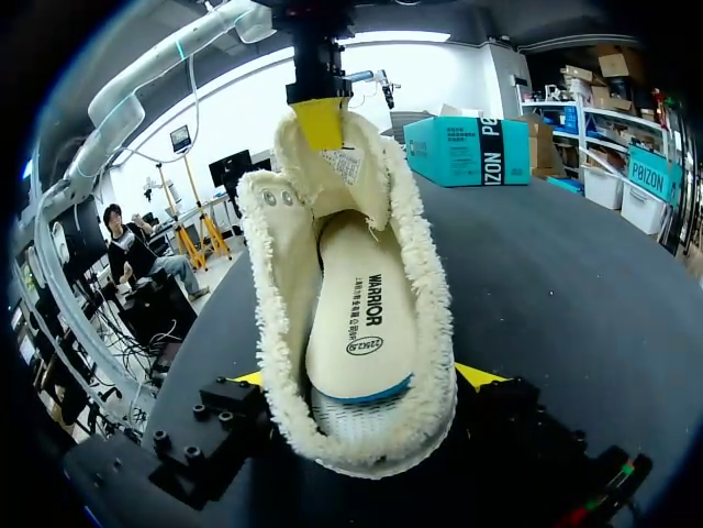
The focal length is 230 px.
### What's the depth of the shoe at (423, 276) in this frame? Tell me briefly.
I'd estimate 9 centimeters.

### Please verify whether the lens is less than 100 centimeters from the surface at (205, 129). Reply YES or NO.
NO

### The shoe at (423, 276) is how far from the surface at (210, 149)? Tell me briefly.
Around 399 centimeters.

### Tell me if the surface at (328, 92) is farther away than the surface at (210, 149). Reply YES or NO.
NO

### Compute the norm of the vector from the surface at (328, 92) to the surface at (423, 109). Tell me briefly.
The distance is about 358 centimeters.

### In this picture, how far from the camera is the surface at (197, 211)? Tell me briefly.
248 centimeters from the camera.

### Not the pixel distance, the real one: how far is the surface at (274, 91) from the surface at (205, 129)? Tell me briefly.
121 centimeters or so.

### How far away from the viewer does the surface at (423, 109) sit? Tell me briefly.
Roughly 261 centimeters from the viewpoint.

